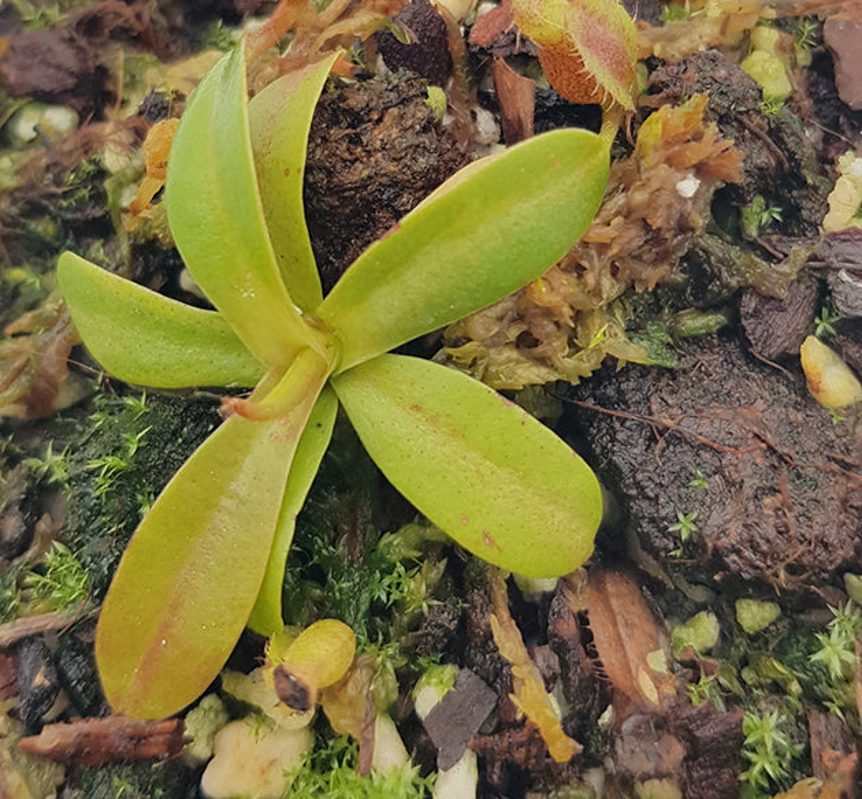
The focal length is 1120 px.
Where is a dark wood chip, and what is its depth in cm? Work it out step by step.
Location: (107, 740)
Edges: (18, 744), (182, 736)
Span in the image = √((182 − 18)² + (744 − 736)²) = 164 px
Actual span ≈ 1.5 cm
Distance = focal length × actual span ÷ span in the image = 1120 × 1.5 ÷ 164 = 10.2 cm
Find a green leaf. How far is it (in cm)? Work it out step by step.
Location: (200, 558)
Edges: (121, 712), (307, 350)
Span in the image = √((307 − 121)² + (712 − 350)²) = 407 px
Actual span ≈ 3.5 cm
Distance = focal length × actual span ÷ span in the image = 1120 × 3.5 ÷ 407 = 9.6 cm
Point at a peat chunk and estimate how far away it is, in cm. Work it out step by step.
Location: (371, 167)
Edges: (324, 290), (415, 80)
Span in the image = √((415 − 324)² + (290 − 80)²) = 229 px
Actual span ≈ 2.1 cm
Distance = focal length × actual span ÷ span in the image = 1120 × 2.1 ÷ 229 = 10.3 cm
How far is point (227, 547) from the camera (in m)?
0.096
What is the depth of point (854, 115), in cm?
11.8
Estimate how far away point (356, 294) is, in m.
0.099
